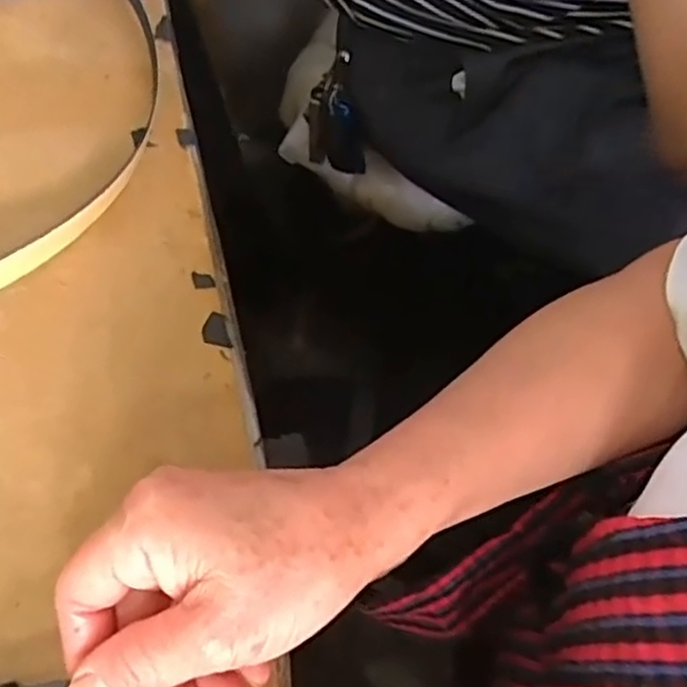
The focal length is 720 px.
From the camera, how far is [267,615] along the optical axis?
0.706 feet

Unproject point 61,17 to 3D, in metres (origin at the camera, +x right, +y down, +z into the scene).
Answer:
(-0.142, -0.164, 0.350)

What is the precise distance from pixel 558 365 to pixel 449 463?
0.219 ft

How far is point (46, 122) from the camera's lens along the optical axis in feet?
1.073

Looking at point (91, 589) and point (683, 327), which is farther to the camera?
point (683, 327)

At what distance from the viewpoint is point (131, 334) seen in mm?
298

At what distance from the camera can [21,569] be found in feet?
0.857

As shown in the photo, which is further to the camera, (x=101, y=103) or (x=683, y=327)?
(x=101, y=103)

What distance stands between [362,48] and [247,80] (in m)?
0.258

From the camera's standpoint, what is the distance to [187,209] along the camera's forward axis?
0.332 m

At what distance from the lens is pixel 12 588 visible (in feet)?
0.850

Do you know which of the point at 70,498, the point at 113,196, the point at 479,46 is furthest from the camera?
the point at 479,46

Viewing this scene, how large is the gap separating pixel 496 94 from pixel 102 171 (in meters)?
0.332

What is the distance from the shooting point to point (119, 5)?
361mm

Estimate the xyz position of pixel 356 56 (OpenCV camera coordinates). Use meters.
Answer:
(0.010, -0.243, 0.600)

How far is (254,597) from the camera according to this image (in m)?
0.214

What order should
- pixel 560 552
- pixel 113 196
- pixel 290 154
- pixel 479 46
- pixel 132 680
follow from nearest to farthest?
pixel 132 680 < pixel 113 196 < pixel 560 552 < pixel 479 46 < pixel 290 154

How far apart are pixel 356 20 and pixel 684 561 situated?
475 mm

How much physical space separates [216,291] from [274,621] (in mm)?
154

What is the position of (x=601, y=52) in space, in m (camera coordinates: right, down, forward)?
(0.195, -0.220, 0.541)

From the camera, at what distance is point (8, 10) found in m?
0.348

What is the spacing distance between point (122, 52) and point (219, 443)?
0.656ft

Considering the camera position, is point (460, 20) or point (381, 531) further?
point (460, 20)
